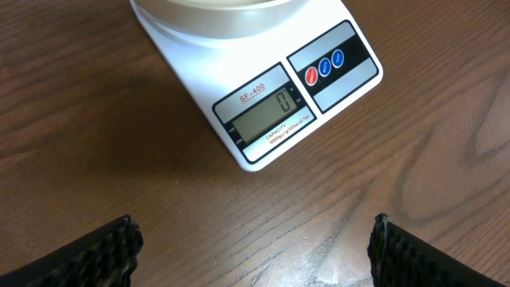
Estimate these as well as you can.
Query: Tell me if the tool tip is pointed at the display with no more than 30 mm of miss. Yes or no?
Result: Yes
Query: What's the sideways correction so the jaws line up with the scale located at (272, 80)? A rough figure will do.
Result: 12 mm to the right
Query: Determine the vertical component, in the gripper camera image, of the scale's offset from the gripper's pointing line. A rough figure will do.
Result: 26 mm up
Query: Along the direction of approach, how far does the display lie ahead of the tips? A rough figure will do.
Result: About 127 mm
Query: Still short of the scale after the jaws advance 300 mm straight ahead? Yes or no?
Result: No
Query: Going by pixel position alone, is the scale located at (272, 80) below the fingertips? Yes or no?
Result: No
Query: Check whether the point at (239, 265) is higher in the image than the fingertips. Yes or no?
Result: No
